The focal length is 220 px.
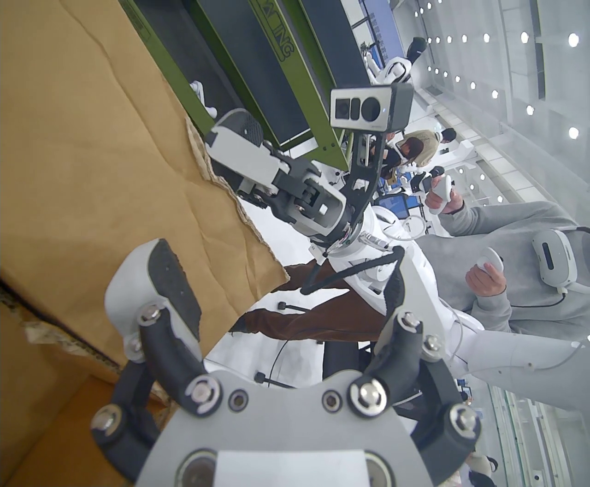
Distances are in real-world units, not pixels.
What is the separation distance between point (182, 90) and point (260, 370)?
1340mm

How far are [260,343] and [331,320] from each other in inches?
27.26

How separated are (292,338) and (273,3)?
1052 millimetres

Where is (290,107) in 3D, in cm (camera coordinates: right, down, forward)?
(1.4, -59.9, 94.1)

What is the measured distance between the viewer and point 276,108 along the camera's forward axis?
946mm

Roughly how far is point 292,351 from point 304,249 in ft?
2.766

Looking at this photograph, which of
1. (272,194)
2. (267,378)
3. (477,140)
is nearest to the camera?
(272,194)

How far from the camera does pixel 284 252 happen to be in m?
1.721

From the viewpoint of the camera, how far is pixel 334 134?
0.604 metres

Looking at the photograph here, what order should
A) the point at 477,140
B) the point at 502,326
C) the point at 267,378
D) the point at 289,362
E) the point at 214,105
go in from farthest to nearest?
the point at 477,140
the point at 289,362
the point at 267,378
the point at 214,105
the point at 502,326

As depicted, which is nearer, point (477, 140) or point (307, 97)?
point (307, 97)

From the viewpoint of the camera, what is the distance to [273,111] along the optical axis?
955 mm

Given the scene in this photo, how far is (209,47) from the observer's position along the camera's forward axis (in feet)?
2.602

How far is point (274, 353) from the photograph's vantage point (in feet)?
4.617

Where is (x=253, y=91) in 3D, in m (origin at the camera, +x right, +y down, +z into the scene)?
(-0.141, -0.650, 0.907)

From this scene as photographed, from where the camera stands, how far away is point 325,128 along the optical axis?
59.9 cm

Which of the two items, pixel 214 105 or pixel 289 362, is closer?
pixel 214 105

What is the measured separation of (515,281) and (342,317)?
536mm

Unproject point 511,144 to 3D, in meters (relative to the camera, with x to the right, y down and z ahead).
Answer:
(5.482, -2.457, 4.927)

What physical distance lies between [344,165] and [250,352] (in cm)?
108.2

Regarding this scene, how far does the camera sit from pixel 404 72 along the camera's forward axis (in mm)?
2274

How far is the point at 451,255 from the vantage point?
2.192 ft

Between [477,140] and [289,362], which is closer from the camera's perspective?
[289,362]
